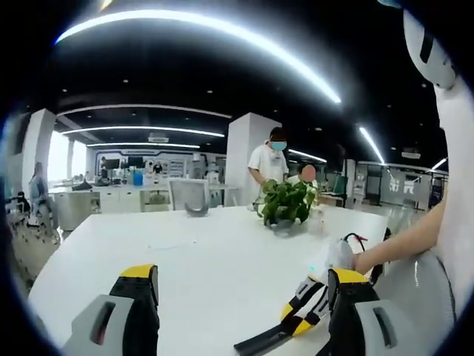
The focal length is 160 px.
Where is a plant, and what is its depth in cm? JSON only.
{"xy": [289, 202], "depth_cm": 81.6}
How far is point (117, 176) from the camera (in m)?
3.56
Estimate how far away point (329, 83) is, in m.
1.79
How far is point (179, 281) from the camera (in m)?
0.35
